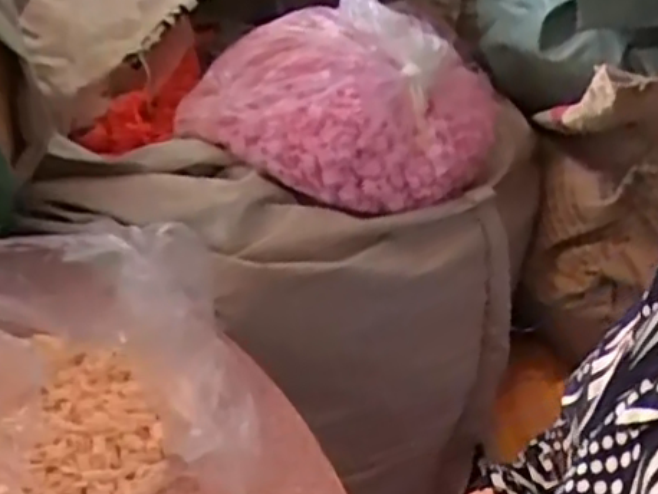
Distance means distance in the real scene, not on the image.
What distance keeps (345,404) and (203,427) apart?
30.1 cm

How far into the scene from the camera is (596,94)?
714 millimetres

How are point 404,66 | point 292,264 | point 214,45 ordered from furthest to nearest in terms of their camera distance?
point 214,45 > point 404,66 > point 292,264

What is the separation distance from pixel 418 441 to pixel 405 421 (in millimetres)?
44

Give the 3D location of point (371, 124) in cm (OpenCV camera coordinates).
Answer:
(3.7, -10.8, 72.7)

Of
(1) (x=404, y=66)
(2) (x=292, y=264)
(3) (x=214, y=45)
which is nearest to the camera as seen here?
(2) (x=292, y=264)

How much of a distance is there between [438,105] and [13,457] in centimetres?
48.6

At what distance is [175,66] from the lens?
40.22 inches

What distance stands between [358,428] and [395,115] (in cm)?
29.3

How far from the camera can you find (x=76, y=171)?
2.521 ft

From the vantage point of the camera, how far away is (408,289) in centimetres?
73.0

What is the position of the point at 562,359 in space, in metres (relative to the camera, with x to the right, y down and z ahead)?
(0.245, 0.119, 0.871)

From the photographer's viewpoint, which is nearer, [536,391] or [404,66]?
[404,66]

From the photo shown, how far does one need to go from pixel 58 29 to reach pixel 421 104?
501mm

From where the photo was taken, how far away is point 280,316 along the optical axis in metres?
0.71

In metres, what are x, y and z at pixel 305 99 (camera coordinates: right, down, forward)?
(-0.021, -0.132, 0.744)

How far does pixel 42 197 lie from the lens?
2.495 feet

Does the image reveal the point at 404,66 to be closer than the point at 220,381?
No

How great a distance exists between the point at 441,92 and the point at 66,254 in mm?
424

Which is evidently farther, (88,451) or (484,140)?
(484,140)

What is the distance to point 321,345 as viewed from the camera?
72.6cm

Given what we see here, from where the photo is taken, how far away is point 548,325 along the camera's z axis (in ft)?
2.79

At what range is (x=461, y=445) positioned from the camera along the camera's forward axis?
0.94m
